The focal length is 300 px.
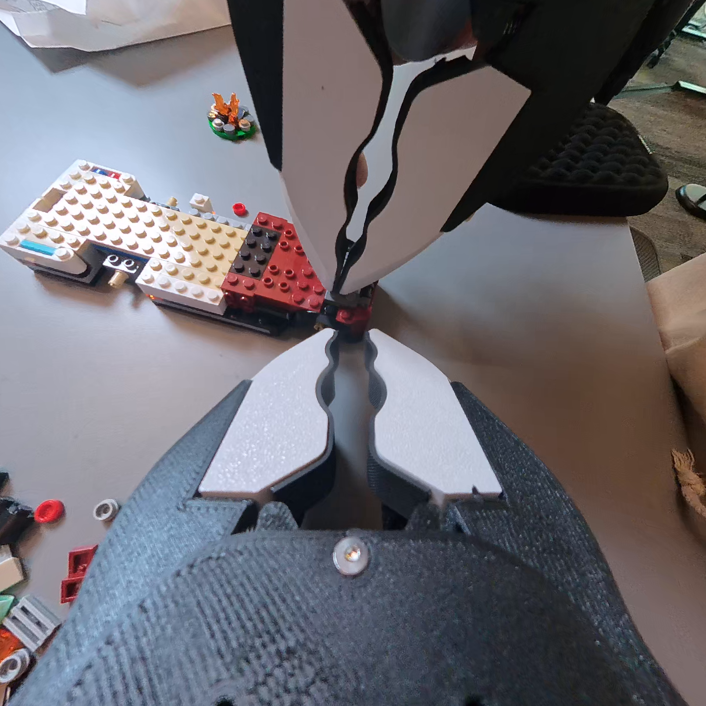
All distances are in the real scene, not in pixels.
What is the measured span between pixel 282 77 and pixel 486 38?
5.0 cm

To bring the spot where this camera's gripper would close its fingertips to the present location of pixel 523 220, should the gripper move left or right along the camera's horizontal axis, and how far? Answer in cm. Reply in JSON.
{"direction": "right", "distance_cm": 13.0}

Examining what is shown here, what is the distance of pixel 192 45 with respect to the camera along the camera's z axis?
0.253 m

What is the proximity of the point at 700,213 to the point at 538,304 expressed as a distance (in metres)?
2.322

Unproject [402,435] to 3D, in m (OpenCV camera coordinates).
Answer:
(0.013, 0.021, 0.077)

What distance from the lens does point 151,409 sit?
0.138m

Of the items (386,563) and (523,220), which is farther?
(523,220)

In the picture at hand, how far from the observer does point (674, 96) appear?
206.2cm

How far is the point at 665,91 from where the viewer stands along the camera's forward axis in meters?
2.072

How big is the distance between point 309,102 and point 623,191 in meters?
0.268

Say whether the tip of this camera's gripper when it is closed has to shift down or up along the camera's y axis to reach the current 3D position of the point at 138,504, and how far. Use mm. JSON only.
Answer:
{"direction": "down", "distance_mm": 40}

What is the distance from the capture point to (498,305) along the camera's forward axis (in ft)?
0.629

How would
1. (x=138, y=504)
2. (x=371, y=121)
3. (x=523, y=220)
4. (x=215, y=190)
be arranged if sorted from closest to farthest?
(x=138, y=504), (x=371, y=121), (x=215, y=190), (x=523, y=220)

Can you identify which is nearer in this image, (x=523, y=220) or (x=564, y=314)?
(x=564, y=314)

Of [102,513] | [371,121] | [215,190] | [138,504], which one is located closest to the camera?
[138,504]

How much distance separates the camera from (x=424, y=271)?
194mm

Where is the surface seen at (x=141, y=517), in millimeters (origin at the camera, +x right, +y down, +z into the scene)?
(-42, 32, 58)

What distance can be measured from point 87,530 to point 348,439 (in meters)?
0.110

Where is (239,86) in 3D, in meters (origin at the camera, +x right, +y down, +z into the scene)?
(-0.092, -0.217, 0.241)

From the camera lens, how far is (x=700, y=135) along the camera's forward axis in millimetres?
1890

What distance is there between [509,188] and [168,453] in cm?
25.8

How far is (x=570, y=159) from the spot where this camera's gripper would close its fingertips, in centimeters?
24.0

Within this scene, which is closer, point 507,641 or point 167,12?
point 507,641

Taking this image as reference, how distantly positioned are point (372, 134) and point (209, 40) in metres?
0.301

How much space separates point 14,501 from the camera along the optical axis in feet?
0.380

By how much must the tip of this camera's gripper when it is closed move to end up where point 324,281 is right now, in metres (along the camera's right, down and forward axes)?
(-0.012, -0.024, -0.010)

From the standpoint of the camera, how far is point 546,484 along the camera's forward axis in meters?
0.066
